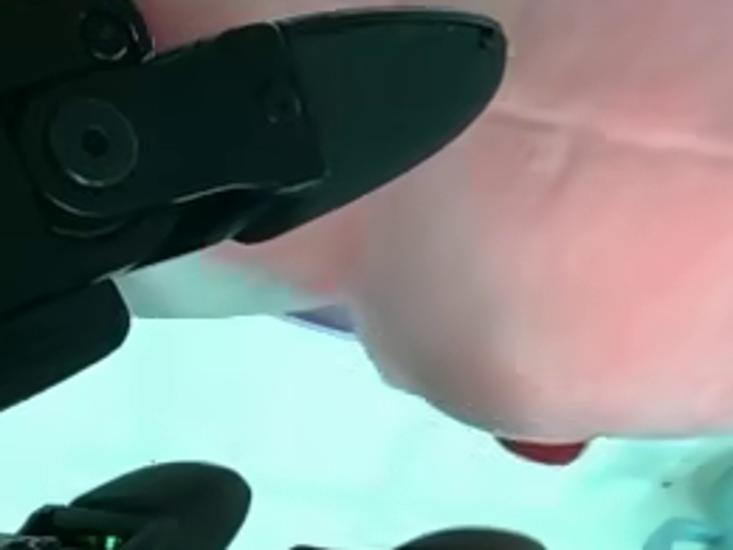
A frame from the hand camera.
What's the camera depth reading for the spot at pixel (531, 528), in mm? 394 mm
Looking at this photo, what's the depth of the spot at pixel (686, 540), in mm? 337 mm
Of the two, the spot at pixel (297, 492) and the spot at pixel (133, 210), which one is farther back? the spot at pixel (297, 492)
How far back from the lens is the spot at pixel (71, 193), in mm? 83 mm
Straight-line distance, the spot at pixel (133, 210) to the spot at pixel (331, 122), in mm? 22 mm
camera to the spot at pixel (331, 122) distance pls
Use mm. 100 mm
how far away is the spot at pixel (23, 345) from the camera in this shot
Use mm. 84 mm
